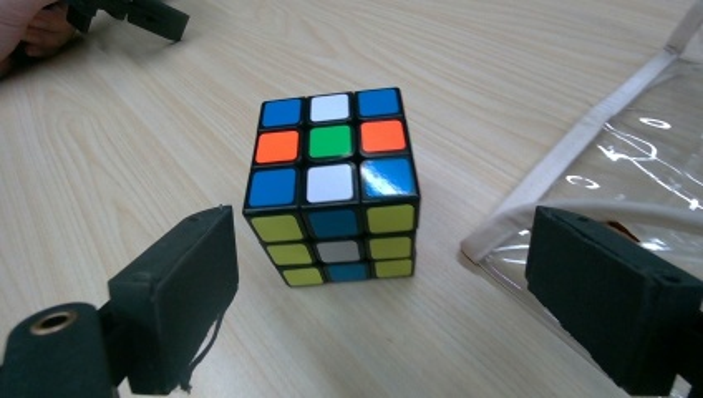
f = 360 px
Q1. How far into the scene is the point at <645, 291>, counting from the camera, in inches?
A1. About 2.5 inches

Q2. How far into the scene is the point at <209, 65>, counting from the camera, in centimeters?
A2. About 27.3 centimeters

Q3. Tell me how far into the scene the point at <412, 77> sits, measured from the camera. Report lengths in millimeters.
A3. About 237 millimeters

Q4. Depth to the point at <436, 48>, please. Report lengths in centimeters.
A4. About 25.4 centimeters

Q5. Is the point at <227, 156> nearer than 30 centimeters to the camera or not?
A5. Yes

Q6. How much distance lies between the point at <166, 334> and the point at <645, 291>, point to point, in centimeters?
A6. About 8.4 centimeters

